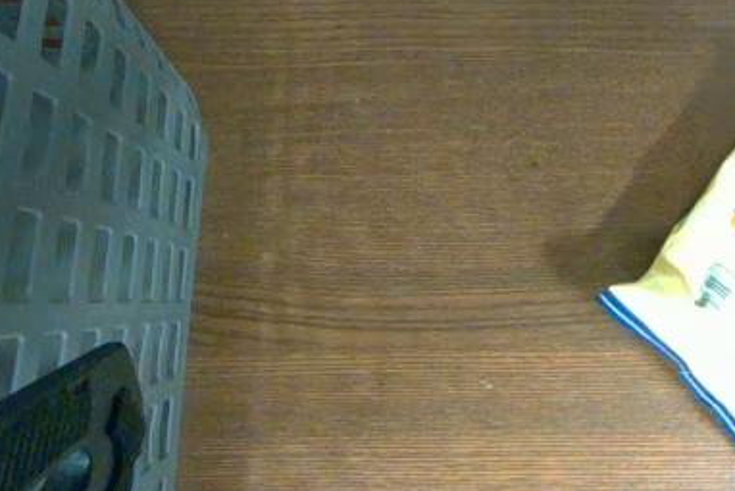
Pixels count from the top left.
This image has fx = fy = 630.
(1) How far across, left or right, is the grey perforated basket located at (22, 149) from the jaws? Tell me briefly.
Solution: Close to 127 mm to the left.
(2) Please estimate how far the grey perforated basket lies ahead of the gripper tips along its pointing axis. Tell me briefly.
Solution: The grey perforated basket: 95 mm.
